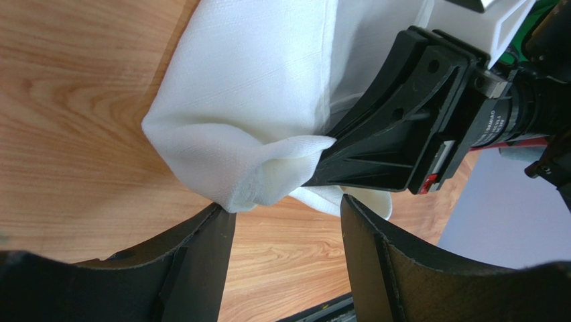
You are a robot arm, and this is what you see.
Operator: how far is the hand from the white napkin located at (276, 63) at the finger tips
Robot: Approximately 3.0 in.
